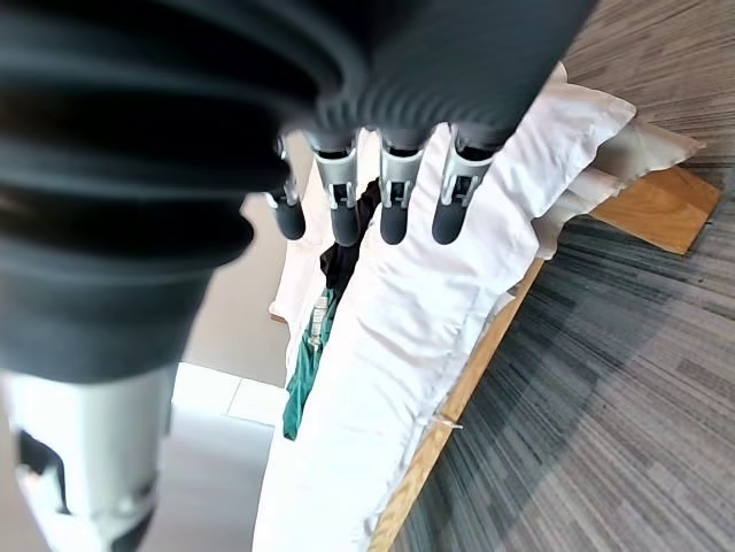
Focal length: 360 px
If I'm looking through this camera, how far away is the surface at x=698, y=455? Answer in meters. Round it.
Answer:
roughly 0.57 meters
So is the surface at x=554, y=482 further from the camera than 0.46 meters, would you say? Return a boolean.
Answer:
true
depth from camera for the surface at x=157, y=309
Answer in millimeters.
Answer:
roughly 65 millimeters
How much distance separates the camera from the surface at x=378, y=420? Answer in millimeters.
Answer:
roughly 736 millimeters
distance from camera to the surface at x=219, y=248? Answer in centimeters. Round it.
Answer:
roughly 7 centimeters
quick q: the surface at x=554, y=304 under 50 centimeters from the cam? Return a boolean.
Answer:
false
